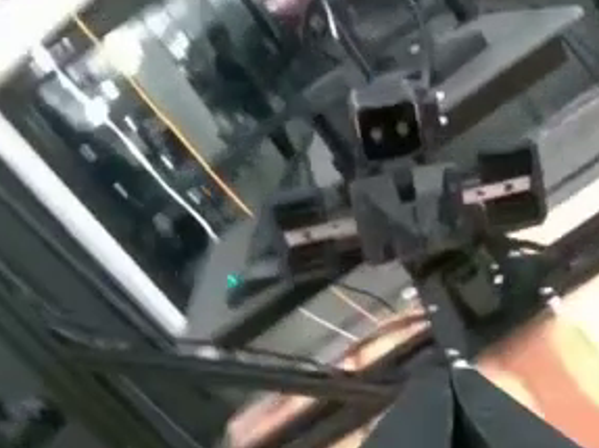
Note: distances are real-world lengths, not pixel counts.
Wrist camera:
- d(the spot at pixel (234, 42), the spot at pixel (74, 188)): 107 cm
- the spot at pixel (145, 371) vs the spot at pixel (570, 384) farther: the spot at pixel (145, 371)
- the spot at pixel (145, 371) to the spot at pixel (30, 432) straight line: 31 cm
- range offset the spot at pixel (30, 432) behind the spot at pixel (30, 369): 22 cm
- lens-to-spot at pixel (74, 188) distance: 355 cm
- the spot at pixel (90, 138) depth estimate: 362 cm
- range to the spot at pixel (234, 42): 347 cm
